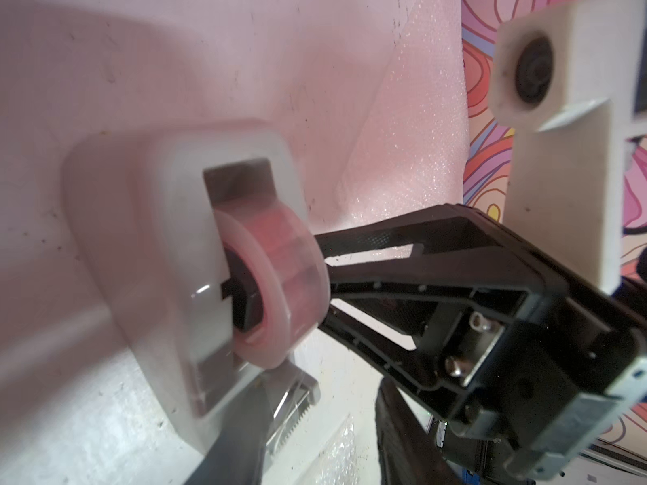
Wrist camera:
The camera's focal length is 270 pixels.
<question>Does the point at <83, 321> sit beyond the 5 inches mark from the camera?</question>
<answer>nope</answer>
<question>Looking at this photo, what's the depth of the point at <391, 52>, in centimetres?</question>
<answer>24.7 centimetres</answer>
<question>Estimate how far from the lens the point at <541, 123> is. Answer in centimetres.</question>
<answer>8.6 centimetres</answer>
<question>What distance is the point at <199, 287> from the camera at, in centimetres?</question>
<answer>6.8 centimetres</answer>
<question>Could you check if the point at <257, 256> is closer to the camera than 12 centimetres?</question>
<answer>yep</answer>
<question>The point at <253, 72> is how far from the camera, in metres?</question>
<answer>0.123 metres</answer>
